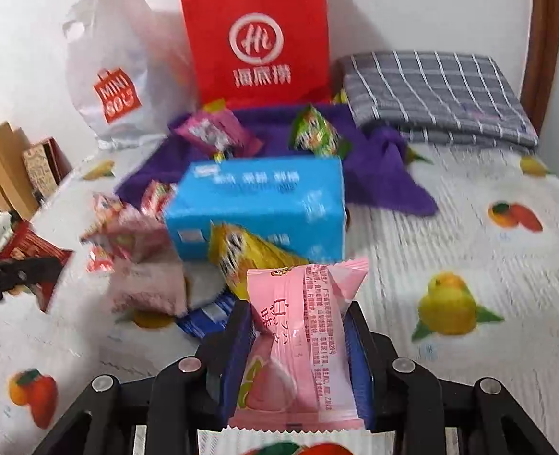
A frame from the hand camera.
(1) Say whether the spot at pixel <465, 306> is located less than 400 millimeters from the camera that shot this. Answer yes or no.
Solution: yes
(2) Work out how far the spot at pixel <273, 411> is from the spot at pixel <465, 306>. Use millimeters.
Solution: 188 millimeters
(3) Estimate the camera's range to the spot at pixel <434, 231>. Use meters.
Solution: 0.267 meters
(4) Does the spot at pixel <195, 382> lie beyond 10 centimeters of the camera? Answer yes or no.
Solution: no
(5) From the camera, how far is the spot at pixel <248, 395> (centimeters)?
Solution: 9.6 centimeters
